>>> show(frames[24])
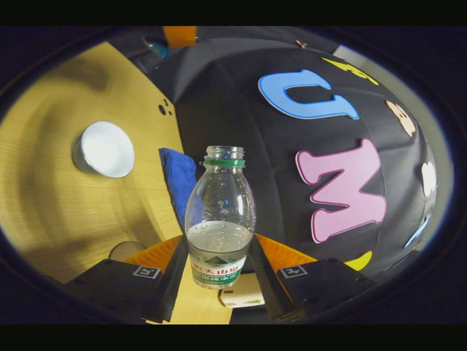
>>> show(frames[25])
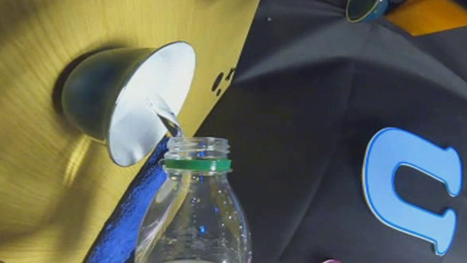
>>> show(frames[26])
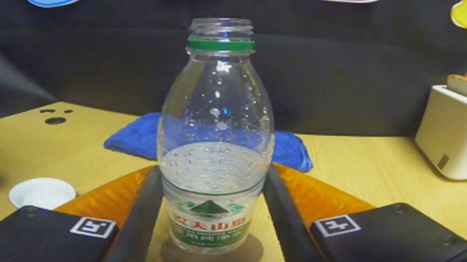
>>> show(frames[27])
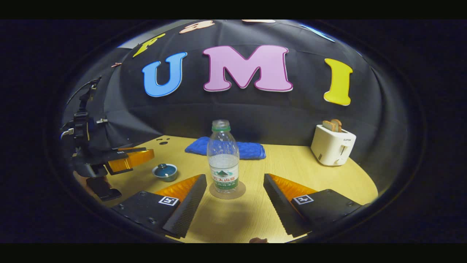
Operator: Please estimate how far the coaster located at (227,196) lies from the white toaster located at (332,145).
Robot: 37.0 centimetres.
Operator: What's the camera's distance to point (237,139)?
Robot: 54.5 centimetres.
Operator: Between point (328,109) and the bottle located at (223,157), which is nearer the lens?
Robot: The bottle located at (223,157).
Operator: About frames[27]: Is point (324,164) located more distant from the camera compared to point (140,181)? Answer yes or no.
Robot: Yes.
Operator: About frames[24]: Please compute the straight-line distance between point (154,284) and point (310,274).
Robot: 8.4 centimetres.
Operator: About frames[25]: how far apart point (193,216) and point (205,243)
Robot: 1.4 centimetres.
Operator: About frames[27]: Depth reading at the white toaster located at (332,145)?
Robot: 29.3 centimetres.
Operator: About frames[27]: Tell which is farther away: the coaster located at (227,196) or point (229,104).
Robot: Point (229,104).
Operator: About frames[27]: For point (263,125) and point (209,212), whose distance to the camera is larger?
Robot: Point (263,125).
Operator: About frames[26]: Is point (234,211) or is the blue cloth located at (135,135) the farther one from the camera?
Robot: The blue cloth located at (135,135).
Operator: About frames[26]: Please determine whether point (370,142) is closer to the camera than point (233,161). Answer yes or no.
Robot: No.
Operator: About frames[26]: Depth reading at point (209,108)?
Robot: 11.2 centimetres.
